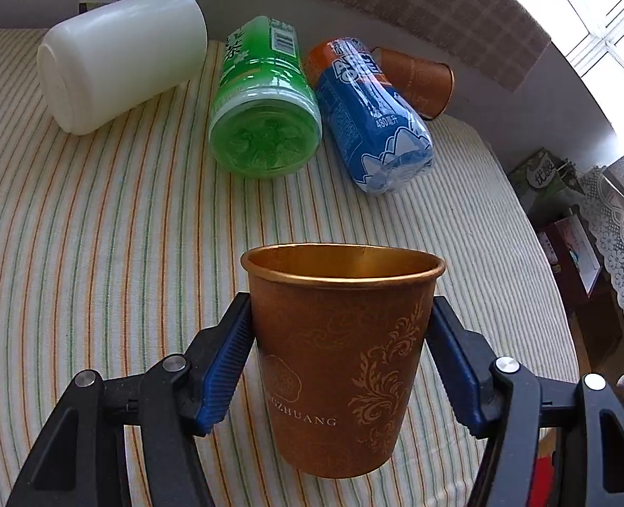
[request] Determine whether the spot at pixel (406, 24) or the spot at pixel (170, 190) is closer to the camera.
[reply] The spot at pixel (170, 190) is closest.
[request] Which is the closer of the two, the spot at pixel (117, 374) or the spot at pixel (420, 298)?
[reply] Looks like the spot at pixel (420, 298).
[request] Give the depth of the spot at pixel (341, 209) relative to the camera. Answer in meters.
[reply] That's 0.221 meters.
[request] Can you tell me which is farther away, the spot at pixel (206, 143) or the spot at pixel (302, 349)?
[reply] The spot at pixel (206, 143), I'd say.
[request] What is the true 3D distance from the spot at pixel (341, 209) to the spot at pixel (420, 298)? Answer in meters.
[reply] 0.140 meters
